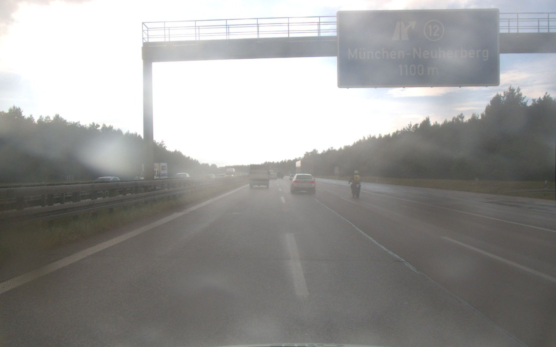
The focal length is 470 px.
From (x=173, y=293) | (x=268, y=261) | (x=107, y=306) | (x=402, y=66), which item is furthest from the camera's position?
(x=402, y=66)

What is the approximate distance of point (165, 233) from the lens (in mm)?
11856

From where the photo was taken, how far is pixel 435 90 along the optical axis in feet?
74.6

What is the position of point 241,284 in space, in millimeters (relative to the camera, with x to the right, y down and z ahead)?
(-593, 1566, 6752)

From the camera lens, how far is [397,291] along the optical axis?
620 cm

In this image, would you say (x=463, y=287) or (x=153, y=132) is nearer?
(x=463, y=287)

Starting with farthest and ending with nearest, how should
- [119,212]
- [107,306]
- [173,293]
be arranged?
[119,212]
[173,293]
[107,306]

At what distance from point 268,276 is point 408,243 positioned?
4452mm

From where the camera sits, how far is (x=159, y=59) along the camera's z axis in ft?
74.5

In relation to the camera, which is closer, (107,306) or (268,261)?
(107,306)

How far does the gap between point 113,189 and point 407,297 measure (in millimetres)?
11412

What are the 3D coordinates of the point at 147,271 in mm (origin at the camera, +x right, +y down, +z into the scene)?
(-2155, 1529, 7461)

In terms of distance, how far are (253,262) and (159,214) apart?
9.80m

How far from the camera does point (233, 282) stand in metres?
6.75

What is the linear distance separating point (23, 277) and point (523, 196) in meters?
34.1

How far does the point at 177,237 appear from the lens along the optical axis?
11.4 metres

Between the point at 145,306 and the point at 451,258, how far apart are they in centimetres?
588

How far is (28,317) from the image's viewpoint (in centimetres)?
500

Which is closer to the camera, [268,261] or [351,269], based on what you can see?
[351,269]

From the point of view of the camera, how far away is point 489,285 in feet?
21.9

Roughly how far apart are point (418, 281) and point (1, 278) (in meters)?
6.00

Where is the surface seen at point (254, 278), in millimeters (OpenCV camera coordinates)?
(-408, 1527, 6914)

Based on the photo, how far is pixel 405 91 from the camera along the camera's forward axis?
22729 mm
